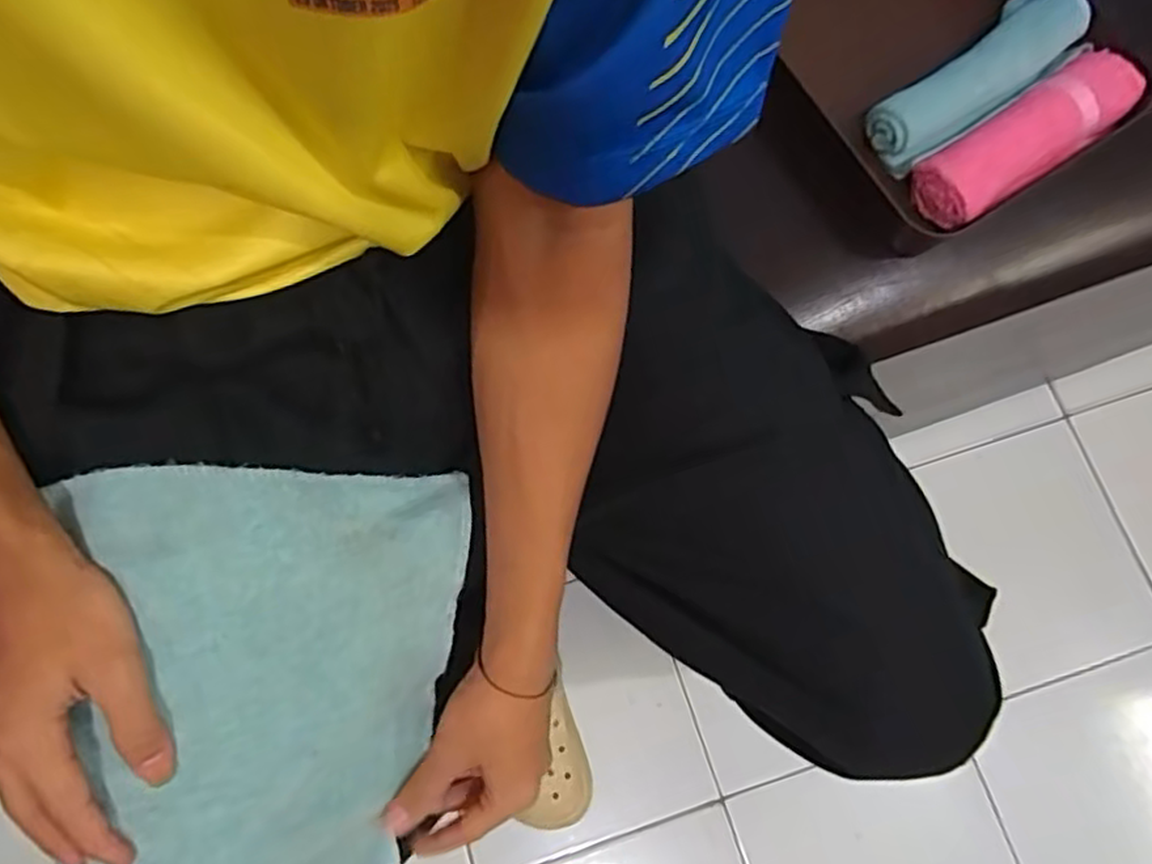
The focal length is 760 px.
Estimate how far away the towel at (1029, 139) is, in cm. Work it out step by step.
Edges: (919, 215), (1136, 64)
True size: about 16.2 cm
Apparent size = sqrt((1136 - 919)^2 + (215 - 64)^2) = 264 px
Depth = focal length * true size / apparent size = 760 * 16.2 / 264 = 46.6 cm
